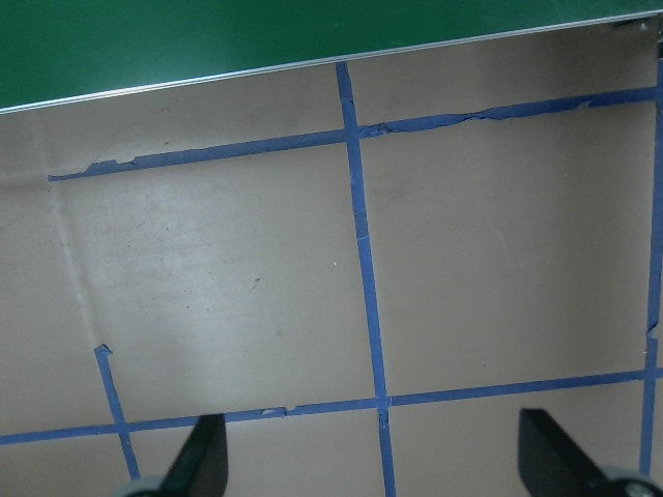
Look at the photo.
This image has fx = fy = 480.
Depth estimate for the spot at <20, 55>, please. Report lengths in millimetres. 303 millimetres
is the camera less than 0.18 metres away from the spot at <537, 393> No
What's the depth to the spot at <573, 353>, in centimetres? 42.6 centimetres
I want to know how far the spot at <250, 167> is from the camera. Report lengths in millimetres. 389 millimetres
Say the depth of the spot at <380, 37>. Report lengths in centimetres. 29.3 centimetres
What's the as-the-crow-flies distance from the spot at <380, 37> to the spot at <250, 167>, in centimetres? 15.0 centimetres
